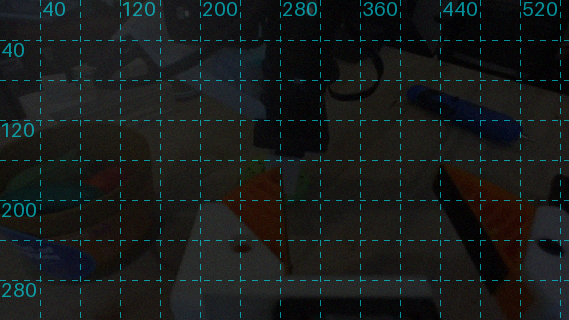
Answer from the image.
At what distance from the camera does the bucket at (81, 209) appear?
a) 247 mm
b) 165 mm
a)
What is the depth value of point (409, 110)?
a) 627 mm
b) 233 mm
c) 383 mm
a)
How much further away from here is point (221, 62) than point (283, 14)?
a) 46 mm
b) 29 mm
a)
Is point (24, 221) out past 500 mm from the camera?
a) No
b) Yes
a)
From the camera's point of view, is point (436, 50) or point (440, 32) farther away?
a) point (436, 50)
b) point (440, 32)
b)
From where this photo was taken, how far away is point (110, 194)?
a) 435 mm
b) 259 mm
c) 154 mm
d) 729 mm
b)
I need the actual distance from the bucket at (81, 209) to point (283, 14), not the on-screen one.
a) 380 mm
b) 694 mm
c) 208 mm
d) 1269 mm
c)
